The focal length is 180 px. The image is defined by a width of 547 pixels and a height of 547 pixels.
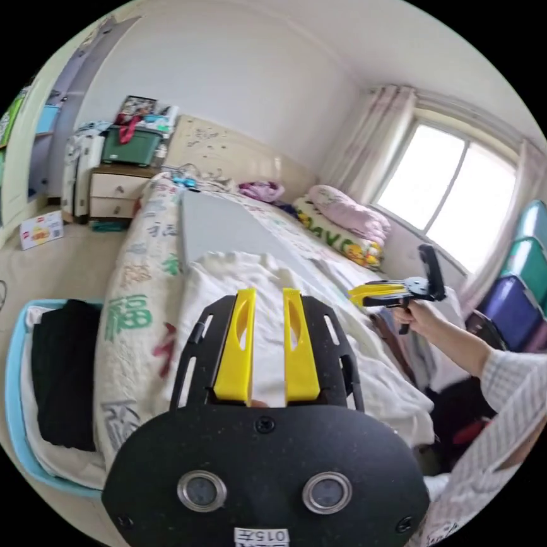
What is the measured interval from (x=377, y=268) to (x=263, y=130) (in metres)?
2.00

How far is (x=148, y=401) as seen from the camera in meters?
0.16

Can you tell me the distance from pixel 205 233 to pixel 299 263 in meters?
0.41

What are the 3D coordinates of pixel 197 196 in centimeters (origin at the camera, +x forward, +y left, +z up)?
(106.5, 50.1, 52.0)

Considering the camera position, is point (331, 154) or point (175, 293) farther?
point (331, 154)

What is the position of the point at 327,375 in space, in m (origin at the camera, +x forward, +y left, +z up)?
(0.063, -0.022, -0.042)

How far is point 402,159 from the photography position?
1.71 meters

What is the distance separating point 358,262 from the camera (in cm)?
143.6

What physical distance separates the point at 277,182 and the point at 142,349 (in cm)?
232.0

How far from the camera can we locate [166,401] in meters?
0.16

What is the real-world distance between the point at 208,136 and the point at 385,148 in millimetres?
2028

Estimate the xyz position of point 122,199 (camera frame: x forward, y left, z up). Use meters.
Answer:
(1.037, 1.195, 0.621)

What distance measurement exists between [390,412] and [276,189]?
83.81 inches

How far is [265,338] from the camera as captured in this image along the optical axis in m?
0.33

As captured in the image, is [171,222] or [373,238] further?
[373,238]

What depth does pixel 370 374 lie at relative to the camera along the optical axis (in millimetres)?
353

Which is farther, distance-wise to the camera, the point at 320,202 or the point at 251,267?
the point at 320,202

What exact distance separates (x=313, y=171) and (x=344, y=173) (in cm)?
49.8

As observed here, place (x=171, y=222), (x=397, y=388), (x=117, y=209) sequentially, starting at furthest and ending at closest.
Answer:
(x=117, y=209)
(x=171, y=222)
(x=397, y=388)

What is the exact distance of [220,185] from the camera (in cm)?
148.1

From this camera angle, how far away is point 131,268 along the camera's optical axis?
1.172ft

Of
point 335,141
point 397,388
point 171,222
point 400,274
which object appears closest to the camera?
point 397,388

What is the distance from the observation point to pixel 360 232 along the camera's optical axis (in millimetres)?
1373
